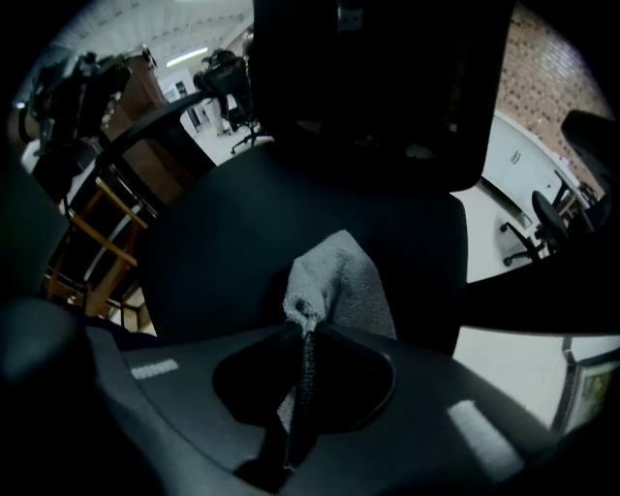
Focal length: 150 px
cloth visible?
yes
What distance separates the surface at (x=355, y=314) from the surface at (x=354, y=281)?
2.8 centimetres
